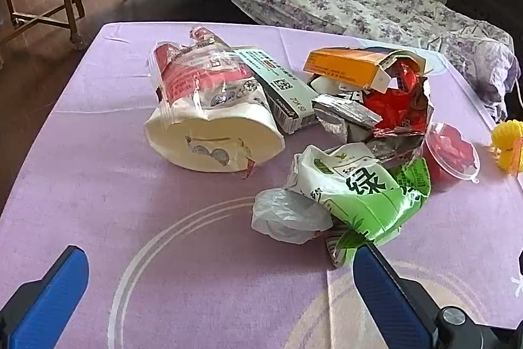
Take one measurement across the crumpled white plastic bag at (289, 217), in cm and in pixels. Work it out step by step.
Real span ≈ 4.1 cm
Edges: (253, 204), (325, 230)
Span in pixels = √((325 − 253)² + (230 − 204)²) = 77 px
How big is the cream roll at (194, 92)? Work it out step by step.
Real span ≈ 9.5 cm
Edges: (171, 43), (232, 173)
Span in pixels = √((232 − 171)² + (173 − 43)²) = 144 px
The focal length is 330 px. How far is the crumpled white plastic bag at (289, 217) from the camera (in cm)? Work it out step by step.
Distance = focal length × real span / span in pixels = 330 × 4.1 / 77 = 17.6 cm
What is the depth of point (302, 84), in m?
0.271
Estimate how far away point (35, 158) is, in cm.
22.8
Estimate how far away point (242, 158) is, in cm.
21.6
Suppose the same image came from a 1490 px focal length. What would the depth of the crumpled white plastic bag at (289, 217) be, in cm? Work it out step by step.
Distance = focal length × real span / span in pixels = 1490 × 4.1 / 77 = 79.3 cm
